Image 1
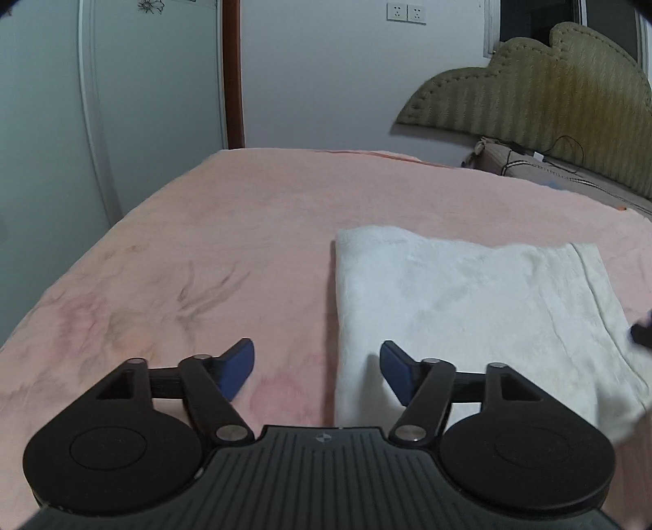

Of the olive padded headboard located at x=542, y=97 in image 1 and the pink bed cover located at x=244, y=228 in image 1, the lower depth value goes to the pink bed cover.
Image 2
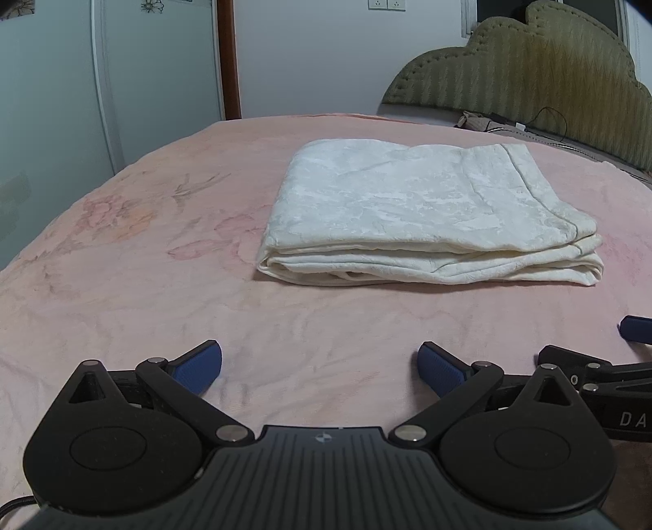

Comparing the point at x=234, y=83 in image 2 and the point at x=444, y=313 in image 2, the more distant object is the point at x=234, y=83 in image 2.
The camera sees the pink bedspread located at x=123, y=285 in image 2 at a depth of 18cm.
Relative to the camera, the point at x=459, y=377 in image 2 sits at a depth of 10cm.
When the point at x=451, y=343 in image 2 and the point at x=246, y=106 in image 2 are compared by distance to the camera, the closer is the point at x=451, y=343 in image 2.
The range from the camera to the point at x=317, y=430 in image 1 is 6cm.
